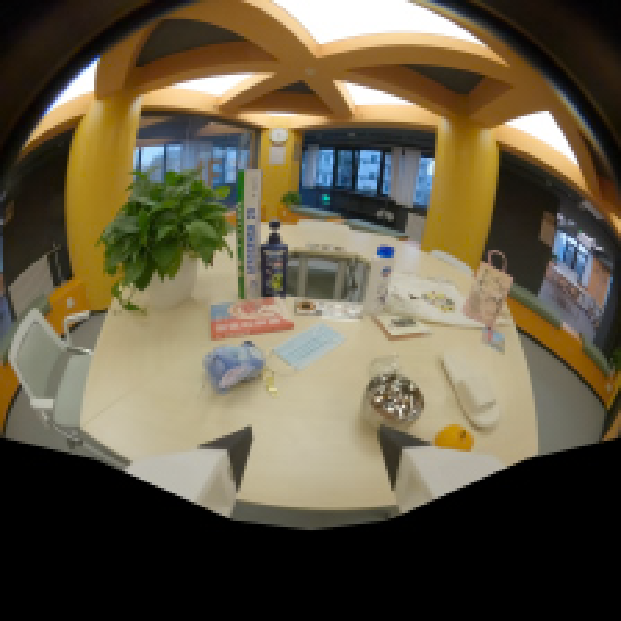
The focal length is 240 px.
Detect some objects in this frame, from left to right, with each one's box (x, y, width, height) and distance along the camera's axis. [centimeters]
1. green potted plant: [97, 169, 136, 144]; 43.2 cm
2. white chair: [125, 427, 127, 91]; 6.8 cm
3. blue pouch: [202, 341, 64, 53]; 40.5 cm
4. dark blue pump bottle: [261, 219, 27, 78]; 65.9 cm
5. blue face mask: [274, 324, 70, 45]; 56.7 cm
6. green potted plant: [280, 191, 22, 17]; 447.5 cm
7. clear bottle: [363, 247, 31, 69]; 64.8 cm
8. metal bowl: [363, 374, 61, 53]; 35.7 cm
9. white chair: [430, 250, 44, 27]; 139.1 cm
10. orange fruit: [435, 424, 39, 28]; 30.5 cm
11. white slipper: [441, 352, 58, 75]; 38.4 cm
12. pink paper bag: [463, 250, 50, 80]; 69.9 cm

